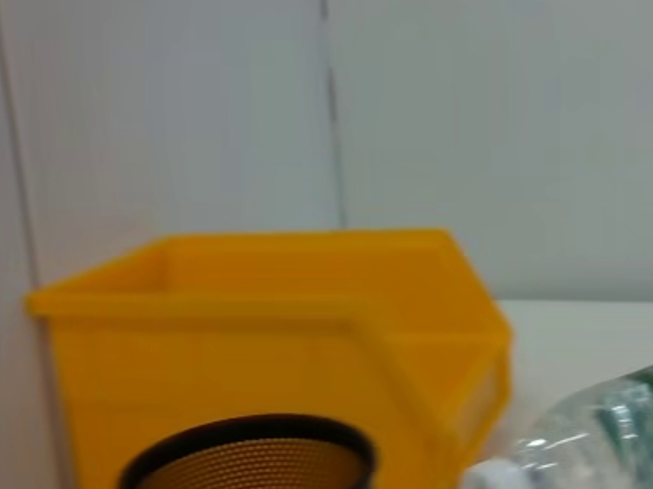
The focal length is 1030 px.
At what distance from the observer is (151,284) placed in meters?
0.61

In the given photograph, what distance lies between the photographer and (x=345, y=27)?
87.0 cm

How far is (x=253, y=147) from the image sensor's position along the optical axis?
759mm

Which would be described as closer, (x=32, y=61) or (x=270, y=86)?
(x=32, y=61)

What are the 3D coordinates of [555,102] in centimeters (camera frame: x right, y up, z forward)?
(18.4, 11.4, 82.6)

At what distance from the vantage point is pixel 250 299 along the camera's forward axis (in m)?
0.48

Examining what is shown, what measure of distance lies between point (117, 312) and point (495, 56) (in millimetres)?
447

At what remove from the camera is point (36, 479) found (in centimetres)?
53.4

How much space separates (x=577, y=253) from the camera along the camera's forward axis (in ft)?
2.78

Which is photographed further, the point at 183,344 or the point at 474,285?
the point at 474,285

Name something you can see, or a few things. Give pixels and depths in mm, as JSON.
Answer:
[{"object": "yellow bin", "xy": [279, 333], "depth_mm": 476}]

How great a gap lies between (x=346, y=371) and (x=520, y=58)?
440 mm

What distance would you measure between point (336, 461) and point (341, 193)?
0.57 m

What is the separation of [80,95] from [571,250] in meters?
0.45

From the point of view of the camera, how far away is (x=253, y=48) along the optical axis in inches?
29.88

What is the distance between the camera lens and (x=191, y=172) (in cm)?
67.7

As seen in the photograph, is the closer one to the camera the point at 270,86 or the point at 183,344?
the point at 183,344

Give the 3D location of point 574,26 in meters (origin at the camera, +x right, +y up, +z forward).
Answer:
(0.194, 0.171, 0.809)
